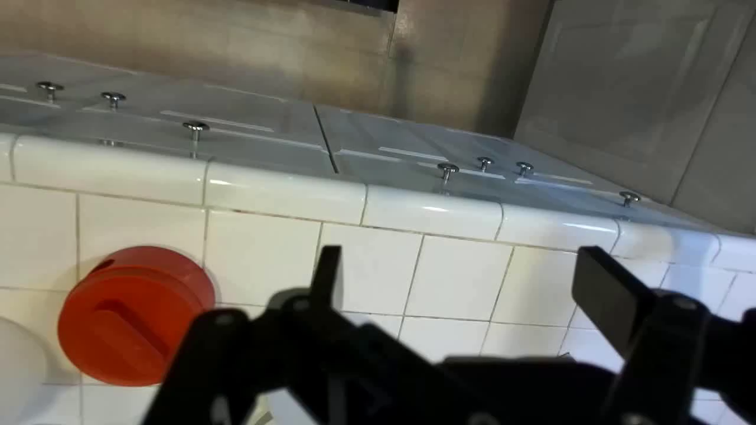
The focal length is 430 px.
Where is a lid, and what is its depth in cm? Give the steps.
Location: (132, 307)
Edge pixels: (91, 376), (156, 270)
Size in pixels = sqrt((156 - 91)^2 + (376 - 270)^2) = 124 px
Real size ≈ 11.5 cm
Depth = focal length * real size / size in pixels = 430 * 11.5 / 124 = 39.9 cm
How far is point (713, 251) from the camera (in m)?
0.547
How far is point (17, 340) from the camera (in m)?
0.413
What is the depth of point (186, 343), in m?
0.099
